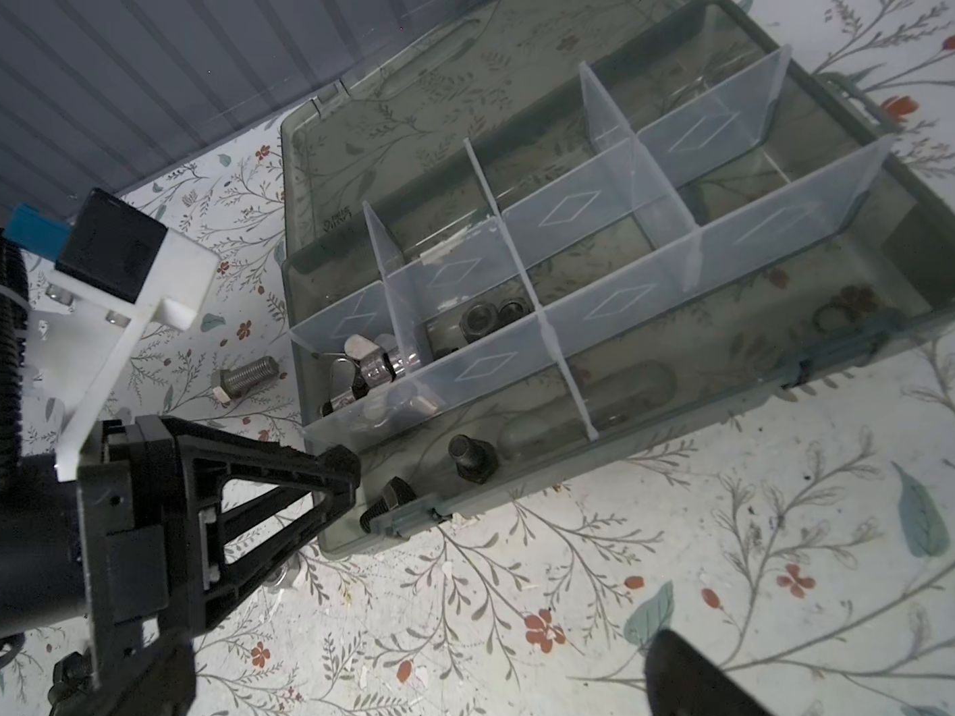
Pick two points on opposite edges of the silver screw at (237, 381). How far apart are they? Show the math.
Real size ≈ 5.6 cm
Opposite edges: (211, 392), (278, 365)
Size in pixels = √((278 − 211)² + (392 − 365)²) = 72 px
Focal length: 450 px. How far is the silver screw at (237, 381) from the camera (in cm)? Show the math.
Distance = focal length × real size / size in pixels = 450 × 5.6 / 72 = 35.0 cm
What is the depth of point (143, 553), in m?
0.143
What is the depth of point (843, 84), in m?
0.245
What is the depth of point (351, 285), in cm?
35.4
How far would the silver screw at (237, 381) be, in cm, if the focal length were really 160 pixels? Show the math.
Distance = focal length × real size / size in pixels = 160 × 5.6 / 72 = 12.4 cm
